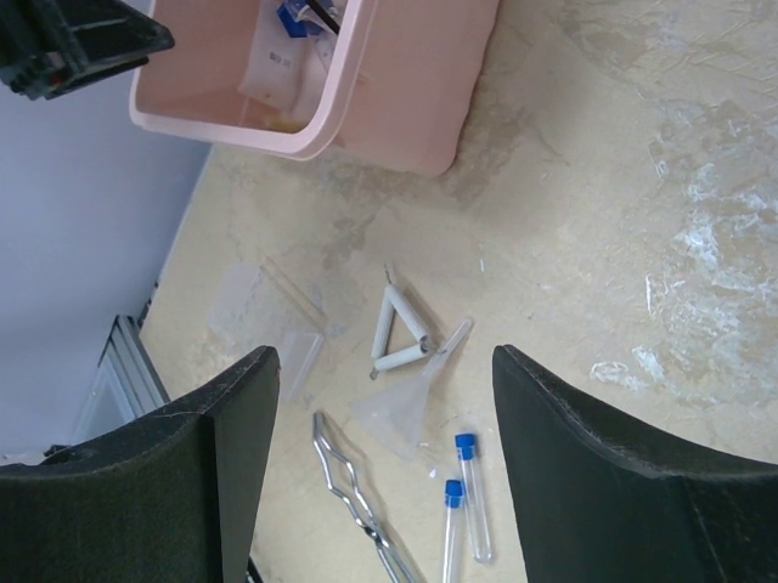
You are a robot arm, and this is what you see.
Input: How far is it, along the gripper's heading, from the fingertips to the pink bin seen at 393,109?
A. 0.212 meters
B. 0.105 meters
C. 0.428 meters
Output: A.
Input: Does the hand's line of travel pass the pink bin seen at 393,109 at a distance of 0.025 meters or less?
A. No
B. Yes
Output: A.
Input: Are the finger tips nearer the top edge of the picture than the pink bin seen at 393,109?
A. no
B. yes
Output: A.
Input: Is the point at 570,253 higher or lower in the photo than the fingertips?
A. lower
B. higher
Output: B.
